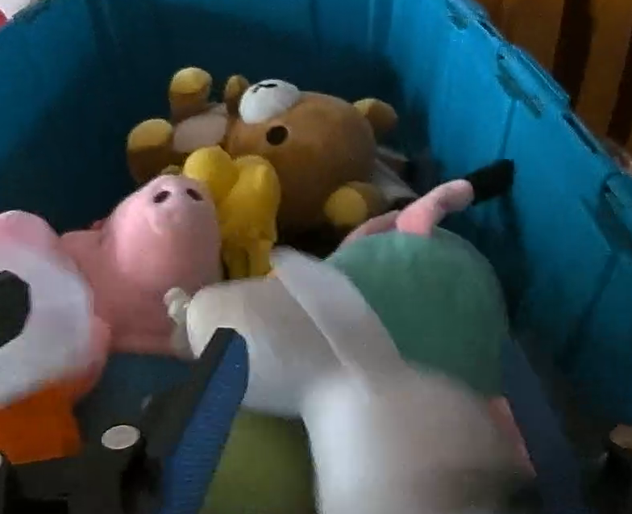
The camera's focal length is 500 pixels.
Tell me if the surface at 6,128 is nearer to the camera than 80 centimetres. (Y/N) Y
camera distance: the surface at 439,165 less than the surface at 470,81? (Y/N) N
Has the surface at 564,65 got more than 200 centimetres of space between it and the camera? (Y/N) N
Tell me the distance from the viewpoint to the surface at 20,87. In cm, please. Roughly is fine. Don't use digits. Thirty-six centimetres
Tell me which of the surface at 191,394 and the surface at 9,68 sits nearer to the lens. The surface at 191,394
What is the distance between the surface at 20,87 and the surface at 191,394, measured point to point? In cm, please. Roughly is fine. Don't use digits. Forty centimetres
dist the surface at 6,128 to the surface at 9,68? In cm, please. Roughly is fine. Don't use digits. Five centimetres
